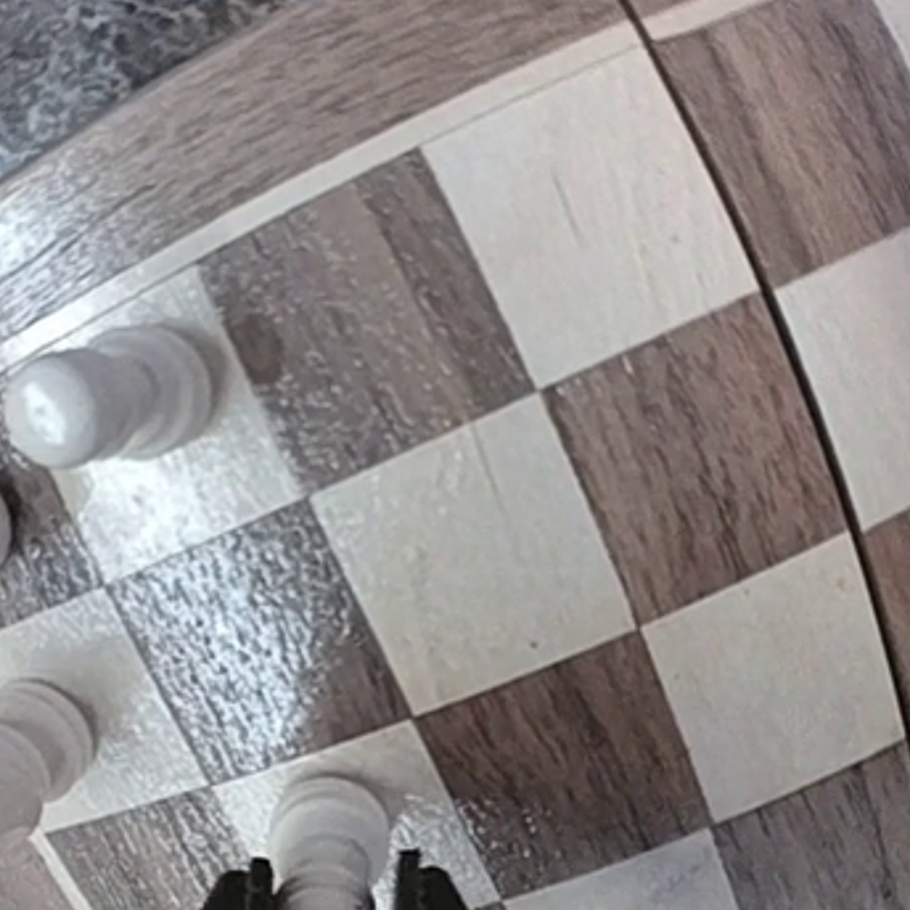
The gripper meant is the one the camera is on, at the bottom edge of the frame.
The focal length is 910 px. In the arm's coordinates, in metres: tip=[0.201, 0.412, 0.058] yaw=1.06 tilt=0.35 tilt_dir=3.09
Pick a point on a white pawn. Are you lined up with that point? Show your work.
White pawn: pixel (128, 392)
Spot straight below the gripper: (349, 848)
Error right in the image ≈ -0.020 m
Error up in the image ≈ 0.059 m
Image right, in the arm's axes = (cos(yaw), sin(yaw)) = (cos(1.06), sin(1.06)) = (0.489, 0.872)
Image up, in the arm's axes = (-sin(yaw), cos(yaw)) = (-0.872, 0.489)
Move = error right × image right + error up × image up = -0.020 × (0.489, 0.872) + 0.059 × (-0.872, 0.489) = (-0.061, 0.011) m
New position = tip + move = (0.201, 0.412) + (-0.061, 0.011) = (0.140, 0.423) m
Length of the move = √((-0.061)² + 0.011²) = 0.062 m
Lined up (within 0.02 m)? 0.062 ≥ 0.02, so no
